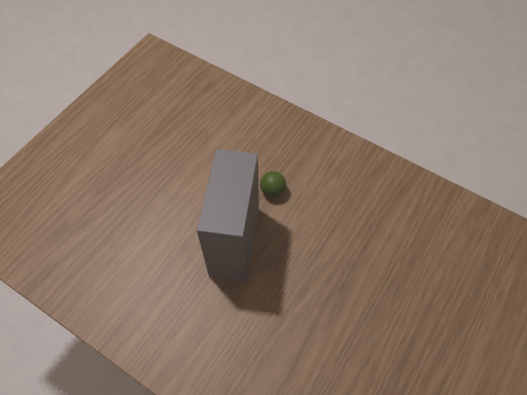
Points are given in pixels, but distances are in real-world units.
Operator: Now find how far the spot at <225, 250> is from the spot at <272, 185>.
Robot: 22.6 cm
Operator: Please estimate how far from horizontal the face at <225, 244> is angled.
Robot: 90°
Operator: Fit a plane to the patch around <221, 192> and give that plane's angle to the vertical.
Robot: 90°
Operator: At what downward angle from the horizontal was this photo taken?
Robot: 60°
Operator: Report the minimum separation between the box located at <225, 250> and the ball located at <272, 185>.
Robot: 2.7 cm
